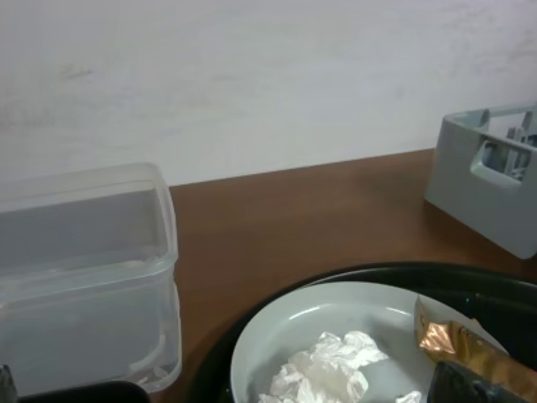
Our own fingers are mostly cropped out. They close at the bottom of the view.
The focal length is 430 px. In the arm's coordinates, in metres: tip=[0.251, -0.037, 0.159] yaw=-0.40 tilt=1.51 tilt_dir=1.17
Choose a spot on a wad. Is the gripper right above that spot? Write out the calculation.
Wad: pixel (316, 385)
Spot straight below the gripper: below the image
Offset right in the image ≈ 0.047 m
Offset up in the image ≈ 0.115 m
Image right, in the arm's axes = (cos(yaw), sin(yaw)) = (cos(-0.40), sin(-0.40)) = (0.921, -0.389)
Image up, in the arm's axes = (-sin(yaw), cos(yaw)) = (0.389, 0.921)
Move = offset right × image right + offset up × image up = 0.047 × (0.921, -0.389) + 0.115 × (0.389, 0.921) = (0.088, 0.088) m
Target = tip + move = (0.251, -0.037) + (0.088, 0.088) = (0.339, 0.051) m
Distance to move = √(0.088² + 0.088²) = 0.124 m
Lined up (within 0.02 m)? 0.124 ≥ 0.02, so no
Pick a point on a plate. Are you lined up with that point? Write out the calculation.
Plate: pixel (263, 332)
Spot straight below the gripper: below the image
Offset right in the image ≈ 0.020 m
Offset up in the image ≈ 0.182 m
Image right, in the arm's axes = (cos(yaw), sin(yaw)) = (cos(-0.40), sin(-0.40)) = (0.921, -0.389)
Image up, in the arm's axes = (-sin(yaw), cos(yaw)) = (0.389, 0.921)
Move = offset right × image right + offset up × image up = 0.020 × (0.921, -0.389) + 0.182 × (0.389, 0.921) = (0.089, 0.160) m
Target = tip + move = (0.251, -0.037) + (0.089, 0.160) = (0.340, 0.123) m
Distance to move = √(0.089² + 0.160²) = 0.183 m
Lined up (within 0.02 m)? 0.183 ≥ 0.02, so no
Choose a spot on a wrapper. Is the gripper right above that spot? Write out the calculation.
Wrapper: pixel (462, 347)
Spot straight below the gripper: below the image
Offset right in the image ≈ 0.147 m
Offset up in the image ≈ 0.138 m
Image right, in the arm's axes = (cos(yaw), sin(yaw)) = (cos(-0.40), sin(-0.40)) = (0.921, -0.389)
Image up, in the arm's axes = (-sin(yaw), cos(yaw)) = (0.389, 0.921)
Move = offset right × image right + offset up × image up = 0.147 × (0.921, -0.389) + 0.138 × (0.389, 0.921) = (0.189, 0.070) m
Target = tip + move = (0.251, -0.037) + (0.189, 0.070) = (0.440, 0.033) m
Distance to move = √(0.189² + 0.070²) = 0.202 m
Lined up (within 0.02 m)? 0.202 ≥ 0.02, so no
